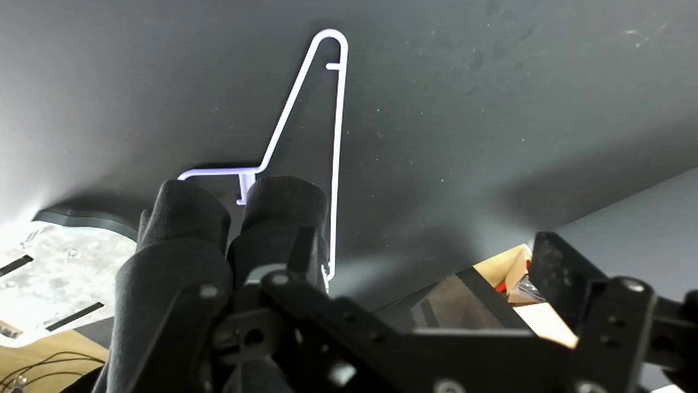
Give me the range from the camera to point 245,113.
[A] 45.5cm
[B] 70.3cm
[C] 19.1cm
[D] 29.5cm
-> [A]
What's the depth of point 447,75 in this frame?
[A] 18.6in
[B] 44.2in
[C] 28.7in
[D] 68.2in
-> [A]
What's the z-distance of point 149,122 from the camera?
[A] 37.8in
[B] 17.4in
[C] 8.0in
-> [B]
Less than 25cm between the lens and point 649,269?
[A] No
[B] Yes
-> [A]
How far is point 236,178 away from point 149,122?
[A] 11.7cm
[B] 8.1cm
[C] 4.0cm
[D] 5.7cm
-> [A]
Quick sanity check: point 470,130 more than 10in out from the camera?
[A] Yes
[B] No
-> [A]
